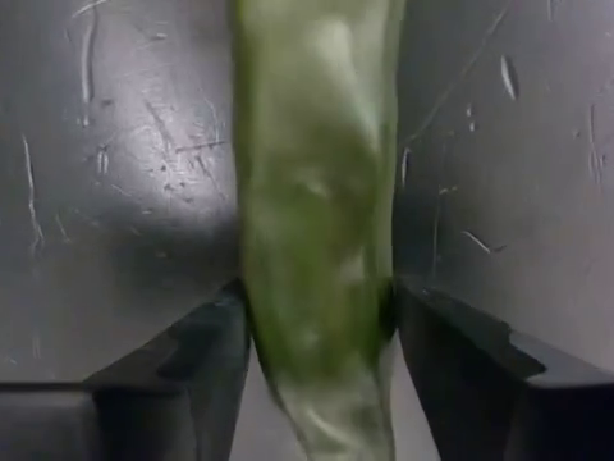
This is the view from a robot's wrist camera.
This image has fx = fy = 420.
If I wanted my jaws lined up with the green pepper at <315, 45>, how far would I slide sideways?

left 6 mm

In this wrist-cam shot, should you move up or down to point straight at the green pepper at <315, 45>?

up

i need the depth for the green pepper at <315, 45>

92 mm

